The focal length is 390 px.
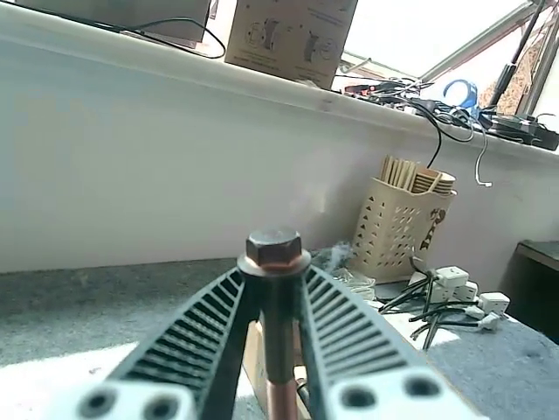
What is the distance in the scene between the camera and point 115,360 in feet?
1.133

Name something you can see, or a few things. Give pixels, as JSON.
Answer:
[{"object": "bolt", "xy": [275, 251]}]

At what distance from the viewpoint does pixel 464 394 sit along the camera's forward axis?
41.4 centimetres

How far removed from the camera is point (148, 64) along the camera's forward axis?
413 mm

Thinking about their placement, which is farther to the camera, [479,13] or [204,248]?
[479,13]

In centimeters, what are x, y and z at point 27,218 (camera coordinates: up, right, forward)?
(-0.9, -26.7, 41.9)

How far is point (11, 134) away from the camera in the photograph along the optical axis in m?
0.383

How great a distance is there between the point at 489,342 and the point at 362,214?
0.812ft

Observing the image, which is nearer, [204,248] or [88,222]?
[88,222]

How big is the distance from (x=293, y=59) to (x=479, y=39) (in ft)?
3.639

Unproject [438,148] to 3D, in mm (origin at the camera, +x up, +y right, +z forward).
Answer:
(116, 300, 743)

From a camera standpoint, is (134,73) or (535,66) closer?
(134,73)

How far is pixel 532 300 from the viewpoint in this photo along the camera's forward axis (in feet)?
4.121

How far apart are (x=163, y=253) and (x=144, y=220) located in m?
0.058

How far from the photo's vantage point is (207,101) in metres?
0.478

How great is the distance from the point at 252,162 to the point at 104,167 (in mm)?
192

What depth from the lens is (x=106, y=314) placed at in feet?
1.311

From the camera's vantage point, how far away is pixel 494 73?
1401 millimetres
